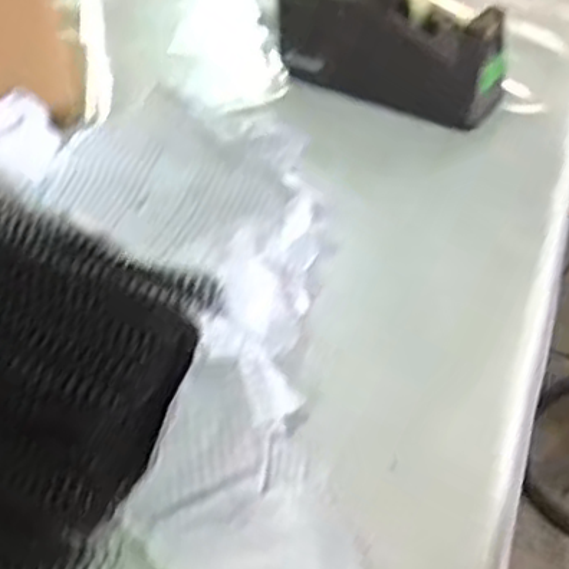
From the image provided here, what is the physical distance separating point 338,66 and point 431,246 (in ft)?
0.62

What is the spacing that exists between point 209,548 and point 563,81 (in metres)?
0.55

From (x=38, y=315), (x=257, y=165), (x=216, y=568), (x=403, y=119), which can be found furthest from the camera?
(x=403, y=119)

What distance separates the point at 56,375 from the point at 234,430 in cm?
9.6

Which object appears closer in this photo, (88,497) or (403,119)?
(88,497)

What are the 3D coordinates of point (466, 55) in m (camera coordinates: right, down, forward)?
(0.149, -0.188, 0.725)

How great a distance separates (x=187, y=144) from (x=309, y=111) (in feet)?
0.47

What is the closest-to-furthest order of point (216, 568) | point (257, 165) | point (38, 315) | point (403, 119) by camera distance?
point (216, 568) < point (38, 315) < point (257, 165) < point (403, 119)

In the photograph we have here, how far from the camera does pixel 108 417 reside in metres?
0.46

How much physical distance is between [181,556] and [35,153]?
35.7 centimetres

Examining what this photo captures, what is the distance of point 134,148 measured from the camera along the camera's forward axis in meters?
0.70

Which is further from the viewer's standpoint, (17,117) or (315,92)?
(315,92)

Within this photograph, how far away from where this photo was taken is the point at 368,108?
0.78 metres

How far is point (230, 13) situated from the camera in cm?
91.3

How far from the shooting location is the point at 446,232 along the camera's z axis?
28.16 inches

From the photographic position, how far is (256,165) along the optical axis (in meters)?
0.66

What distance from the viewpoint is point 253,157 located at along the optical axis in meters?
0.66

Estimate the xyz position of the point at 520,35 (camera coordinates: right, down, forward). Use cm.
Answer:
(23.1, -24.4, 85.9)

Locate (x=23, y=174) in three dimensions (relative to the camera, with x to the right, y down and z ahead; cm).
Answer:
(-19.1, -8.1, 67.4)

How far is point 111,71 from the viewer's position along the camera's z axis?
32.00 inches

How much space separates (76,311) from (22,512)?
0.354 feet

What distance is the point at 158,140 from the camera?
0.70m

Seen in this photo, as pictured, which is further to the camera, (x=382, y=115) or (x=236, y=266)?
(x=382, y=115)
